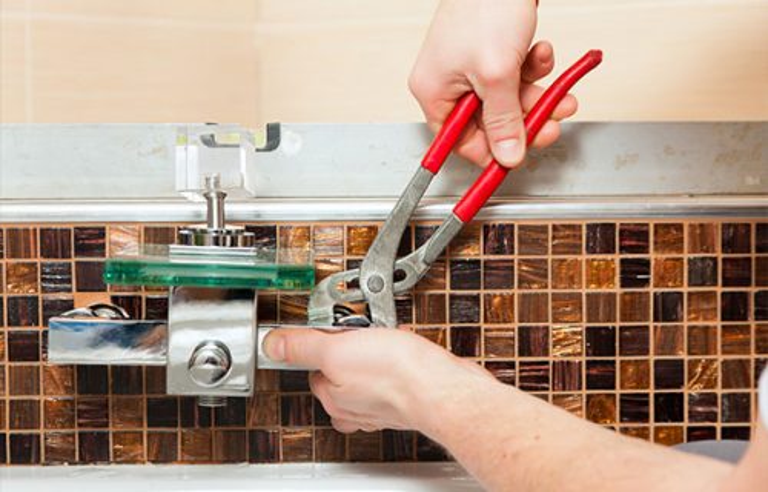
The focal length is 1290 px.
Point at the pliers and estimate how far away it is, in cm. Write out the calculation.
Pixel: (407, 203)
Edges: (327, 323), (595, 49)
Size in pixels = sqrt((595 - 327)^2 + (323 - 49)^2) = 383 px
Actual size ≈ 24.5 cm
Depth = focal length * actual size / size in pixels = 1290 * 24.5 / 383 = 82.5 cm
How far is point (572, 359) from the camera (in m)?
0.868
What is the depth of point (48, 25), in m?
0.908
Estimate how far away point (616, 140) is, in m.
0.883
